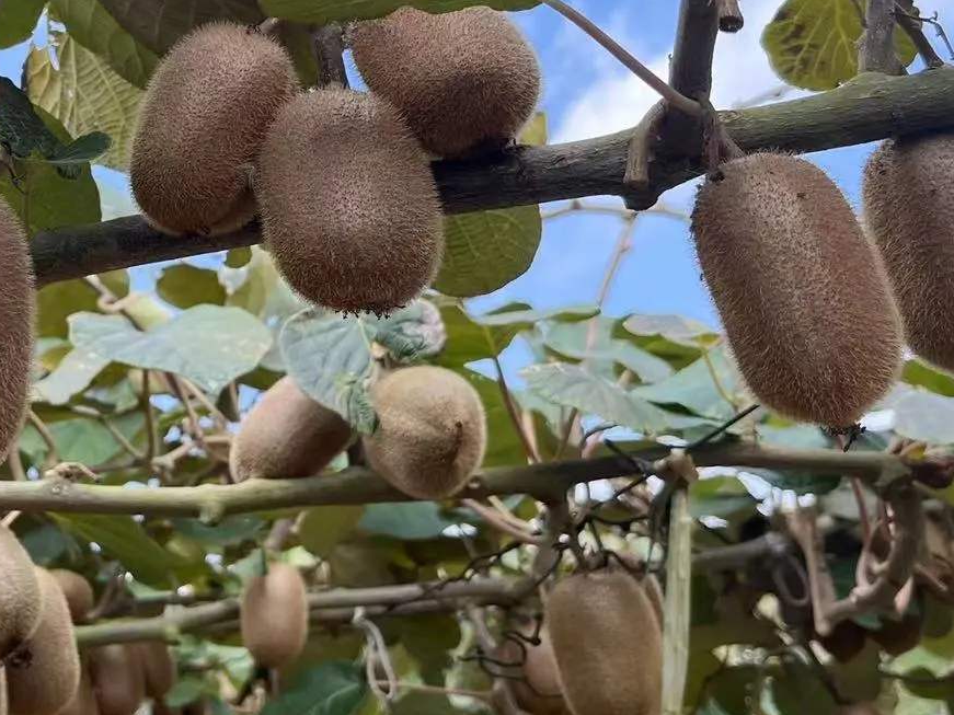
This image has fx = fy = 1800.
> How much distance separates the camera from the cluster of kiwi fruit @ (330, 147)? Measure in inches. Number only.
17.0
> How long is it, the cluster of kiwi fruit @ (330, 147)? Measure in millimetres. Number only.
100
